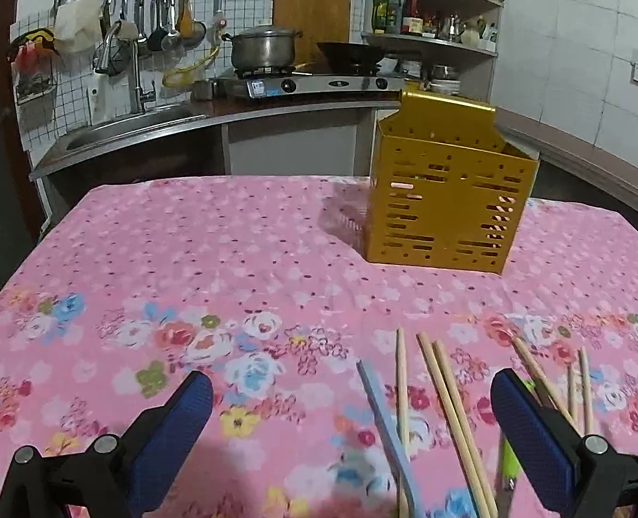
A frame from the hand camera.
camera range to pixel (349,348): 246 mm.
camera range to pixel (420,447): 179 mm.
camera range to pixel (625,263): 356 mm.
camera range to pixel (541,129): 1163 mm.
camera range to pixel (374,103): 1188 mm.
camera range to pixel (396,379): 223 mm.
